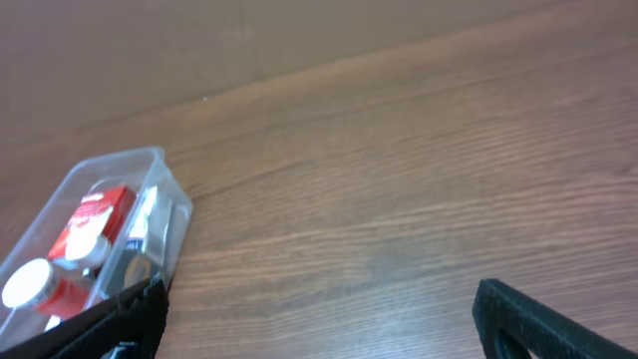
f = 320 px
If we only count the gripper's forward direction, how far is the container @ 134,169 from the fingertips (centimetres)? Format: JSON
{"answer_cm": 30.0}
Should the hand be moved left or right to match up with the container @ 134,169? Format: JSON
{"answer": "left"}
